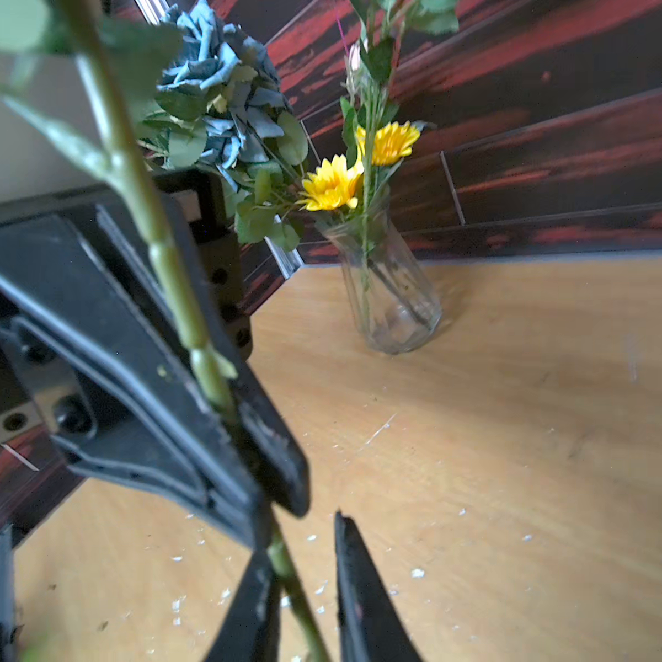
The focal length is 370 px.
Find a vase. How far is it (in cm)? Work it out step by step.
Location: (394, 299)
Edges: (358, 214), (411, 350)
Size in the image = √((411 - 358)² + (350 - 214)²) = 146 px
Actual size ≈ 17.5 cm
Distance from the camera = focal length × actual size / size in the image = 370 × 17.5 / 146 = 44.3 cm
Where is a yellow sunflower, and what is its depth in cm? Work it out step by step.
Location: (331, 185)
Edges: (302, 183), (358, 183)
Size in the image = 358 - 302 = 56 px
Actual size ≈ 6.3 cm
Distance from the camera = focal length × actual size / size in the image = 370 × 6.3 / 56 = 41.6 cm
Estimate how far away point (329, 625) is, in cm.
28.4
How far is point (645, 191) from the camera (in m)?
0.397
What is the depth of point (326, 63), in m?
0.563
